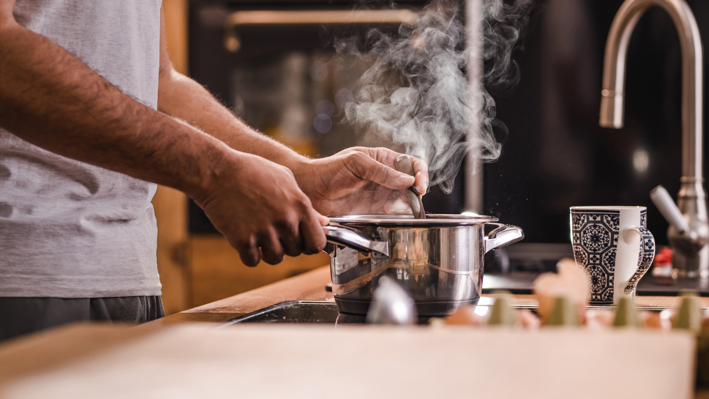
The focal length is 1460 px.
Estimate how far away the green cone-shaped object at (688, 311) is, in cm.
120.8
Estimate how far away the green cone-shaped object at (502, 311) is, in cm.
120.9
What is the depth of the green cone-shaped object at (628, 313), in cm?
120.7
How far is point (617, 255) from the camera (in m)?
1.52
